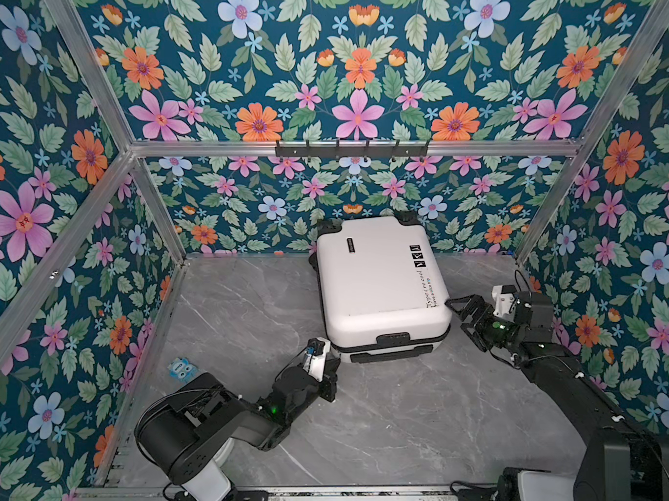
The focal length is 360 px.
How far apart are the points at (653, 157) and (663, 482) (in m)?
0.667
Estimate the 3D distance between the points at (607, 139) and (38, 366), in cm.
136.7
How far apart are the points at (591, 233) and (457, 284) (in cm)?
37.1
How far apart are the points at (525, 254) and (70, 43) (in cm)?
135.9
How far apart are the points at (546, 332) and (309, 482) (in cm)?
58.3
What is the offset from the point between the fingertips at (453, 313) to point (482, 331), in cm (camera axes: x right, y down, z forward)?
2.9, 3.2, -9.6
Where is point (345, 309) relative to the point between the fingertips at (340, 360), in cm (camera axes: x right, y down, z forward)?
1.1, -13.1, -4.8
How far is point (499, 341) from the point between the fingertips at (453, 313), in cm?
14.6
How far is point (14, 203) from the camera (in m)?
0.632
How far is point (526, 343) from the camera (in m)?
0.654
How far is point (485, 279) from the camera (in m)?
1.158
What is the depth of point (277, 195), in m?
1.077
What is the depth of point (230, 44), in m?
0.763
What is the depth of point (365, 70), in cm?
81.0
